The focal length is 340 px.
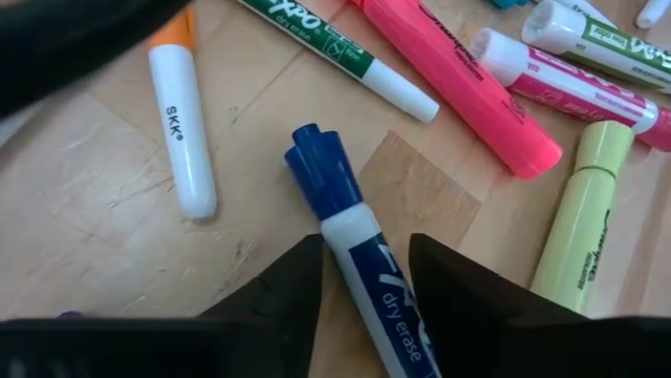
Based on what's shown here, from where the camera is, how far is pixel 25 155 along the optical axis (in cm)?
9.0

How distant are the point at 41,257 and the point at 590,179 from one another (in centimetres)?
18.3

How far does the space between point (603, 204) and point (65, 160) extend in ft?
0.59

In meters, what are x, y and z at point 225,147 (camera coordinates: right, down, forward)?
(-0.035, -0.014, 0.106)

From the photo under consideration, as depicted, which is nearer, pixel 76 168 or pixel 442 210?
pixel 76 168

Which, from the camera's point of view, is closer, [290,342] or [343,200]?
[290,342]

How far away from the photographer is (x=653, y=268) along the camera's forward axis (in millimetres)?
151

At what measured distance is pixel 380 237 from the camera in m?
0.10

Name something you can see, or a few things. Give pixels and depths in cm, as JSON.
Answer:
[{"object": "blue cap", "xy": [318, 172], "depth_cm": 9.5}]

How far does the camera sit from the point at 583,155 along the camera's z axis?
0.14 m

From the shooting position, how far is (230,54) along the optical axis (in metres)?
0.11

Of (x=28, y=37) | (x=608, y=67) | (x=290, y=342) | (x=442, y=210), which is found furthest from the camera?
(x=608, y=67)

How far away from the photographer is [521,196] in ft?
0.45

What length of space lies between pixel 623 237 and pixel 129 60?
0.672 ft

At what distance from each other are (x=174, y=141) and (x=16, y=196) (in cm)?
4.2

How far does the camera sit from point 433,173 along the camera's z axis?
0.13m

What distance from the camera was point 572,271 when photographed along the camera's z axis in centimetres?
11.6

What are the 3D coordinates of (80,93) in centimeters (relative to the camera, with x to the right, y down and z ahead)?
(-7.4, -2.8, 9.7)
